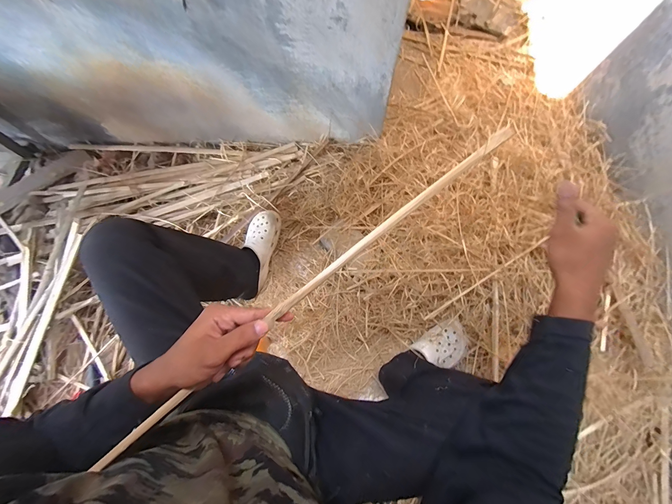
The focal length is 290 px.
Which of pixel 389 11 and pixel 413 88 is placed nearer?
pixel 389 11

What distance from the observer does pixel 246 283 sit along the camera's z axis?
837mm

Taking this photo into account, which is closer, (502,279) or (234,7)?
(234,7)

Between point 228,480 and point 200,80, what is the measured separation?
2.894 ft

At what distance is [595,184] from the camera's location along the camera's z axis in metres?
0.810

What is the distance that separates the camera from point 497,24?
118.1 cm

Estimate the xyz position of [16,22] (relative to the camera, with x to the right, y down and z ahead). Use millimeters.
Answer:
(-697, -501, 636)

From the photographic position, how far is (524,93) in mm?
1039

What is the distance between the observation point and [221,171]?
37.26 inches

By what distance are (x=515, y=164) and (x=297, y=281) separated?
0.733 m

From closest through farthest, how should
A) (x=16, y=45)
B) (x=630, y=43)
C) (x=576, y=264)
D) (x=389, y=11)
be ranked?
(x=576, y=264) → (x=389, y=11) → (x=16, y=45) → (x=630, y=43)

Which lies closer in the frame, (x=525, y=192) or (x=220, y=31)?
(x=220, y=31)

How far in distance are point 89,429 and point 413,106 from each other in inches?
46.60

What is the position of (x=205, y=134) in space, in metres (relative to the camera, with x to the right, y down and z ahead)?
(-0.443, -0.396, 0.986)

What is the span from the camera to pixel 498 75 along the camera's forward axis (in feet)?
3.639

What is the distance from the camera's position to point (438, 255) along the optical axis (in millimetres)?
800

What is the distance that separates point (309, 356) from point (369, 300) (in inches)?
9.05

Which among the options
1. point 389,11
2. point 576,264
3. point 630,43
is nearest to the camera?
point 576,264

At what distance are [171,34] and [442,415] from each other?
3.050ft

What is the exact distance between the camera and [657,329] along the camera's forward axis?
681mm

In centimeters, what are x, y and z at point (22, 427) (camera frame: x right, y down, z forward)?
(-33.3, 18.6, 30.8)

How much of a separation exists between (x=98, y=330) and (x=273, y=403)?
0.741 m

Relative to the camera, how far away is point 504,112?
101.6 cm
